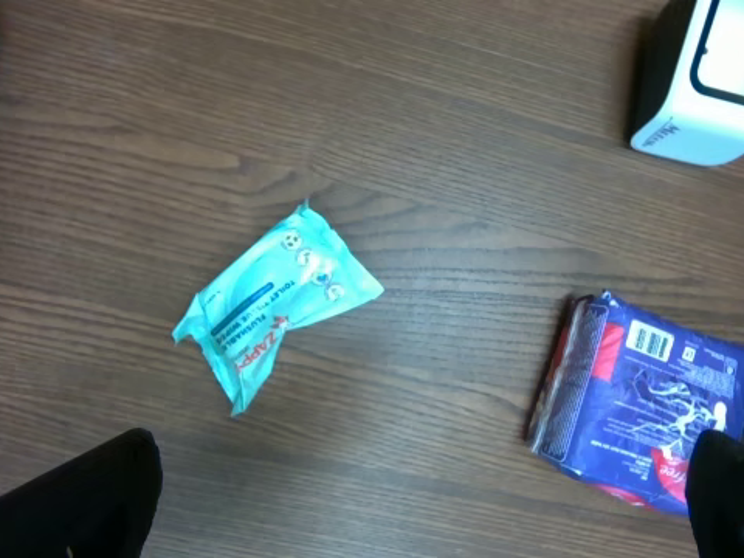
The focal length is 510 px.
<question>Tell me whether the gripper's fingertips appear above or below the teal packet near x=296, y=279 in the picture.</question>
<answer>below</answer>
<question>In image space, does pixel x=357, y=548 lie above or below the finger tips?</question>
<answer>below</answer>
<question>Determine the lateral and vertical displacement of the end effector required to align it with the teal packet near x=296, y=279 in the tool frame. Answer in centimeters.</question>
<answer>7.6 centimeters to the left, then 7.2 centimeters down</answer>
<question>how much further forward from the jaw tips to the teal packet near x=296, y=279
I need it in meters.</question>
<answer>0.224 meters</answer>
